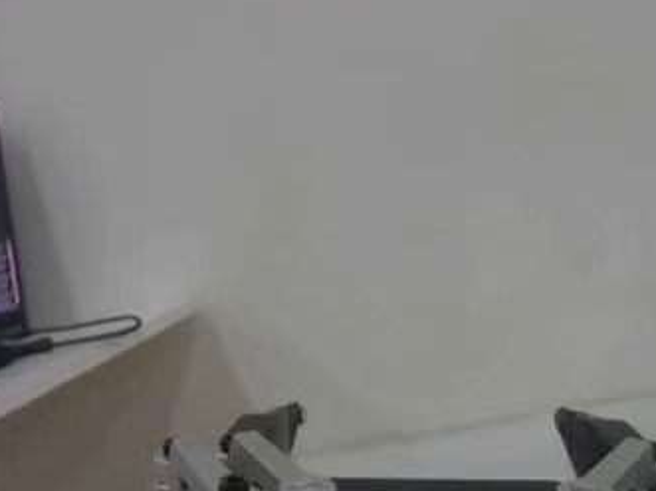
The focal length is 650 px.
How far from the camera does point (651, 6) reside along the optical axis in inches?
23.95

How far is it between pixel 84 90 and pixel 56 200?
129 mm

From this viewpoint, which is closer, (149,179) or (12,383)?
(12,383)

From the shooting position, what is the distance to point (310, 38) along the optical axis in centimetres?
69.6

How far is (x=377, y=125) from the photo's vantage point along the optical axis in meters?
0.688

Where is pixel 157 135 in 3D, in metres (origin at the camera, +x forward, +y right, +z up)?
(0.747, -0.184, 0.121)

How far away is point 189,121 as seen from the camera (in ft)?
2.417

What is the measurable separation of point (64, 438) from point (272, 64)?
0.503m

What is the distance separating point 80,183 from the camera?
773mm

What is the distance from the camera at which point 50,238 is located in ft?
2.583

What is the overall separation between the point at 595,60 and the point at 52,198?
613 mm

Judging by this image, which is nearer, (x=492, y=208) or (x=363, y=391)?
(x=492, y=208)

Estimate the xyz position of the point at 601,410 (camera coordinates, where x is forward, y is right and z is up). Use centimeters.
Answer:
(65.1, 28.7, -17.4)

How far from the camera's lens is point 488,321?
2.227 ft

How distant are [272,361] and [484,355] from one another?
0.775 feet

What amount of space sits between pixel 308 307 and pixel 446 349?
0.520 feet

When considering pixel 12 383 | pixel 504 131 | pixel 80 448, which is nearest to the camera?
pixel 12 383

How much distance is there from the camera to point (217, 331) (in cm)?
75.4

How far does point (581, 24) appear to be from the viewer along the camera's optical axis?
2.056ft

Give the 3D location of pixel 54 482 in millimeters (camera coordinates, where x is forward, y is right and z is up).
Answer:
(821, -326, -286)

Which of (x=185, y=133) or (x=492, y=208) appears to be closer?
(x=492, y=208)

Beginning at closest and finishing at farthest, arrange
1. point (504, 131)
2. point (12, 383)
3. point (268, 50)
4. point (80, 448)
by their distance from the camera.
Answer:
point (12, 383), point (504, 131), point (268, 50), point (80, 448)

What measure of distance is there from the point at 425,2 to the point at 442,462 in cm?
46.4
